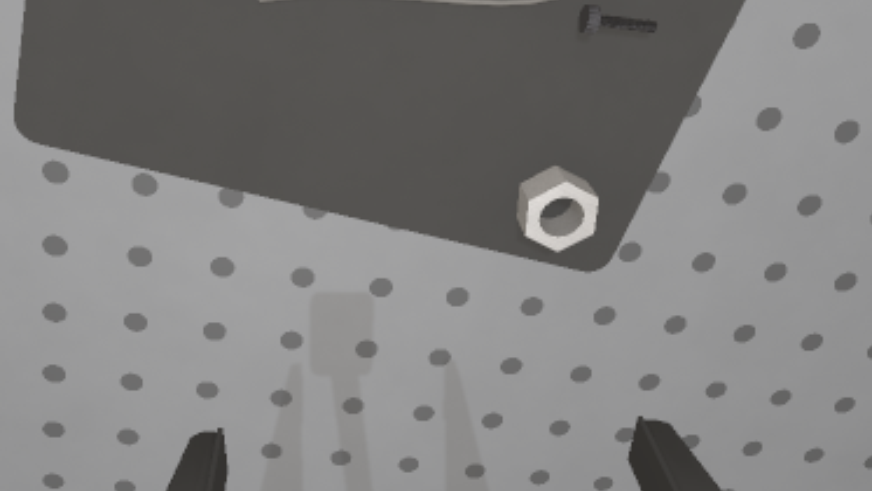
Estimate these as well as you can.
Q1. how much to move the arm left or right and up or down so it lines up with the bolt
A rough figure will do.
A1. Right 4 inches, up 0 inches

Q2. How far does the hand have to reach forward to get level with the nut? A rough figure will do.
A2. 10 inches

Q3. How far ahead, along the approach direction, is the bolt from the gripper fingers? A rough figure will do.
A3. 10 inches

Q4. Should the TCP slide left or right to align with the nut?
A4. Right

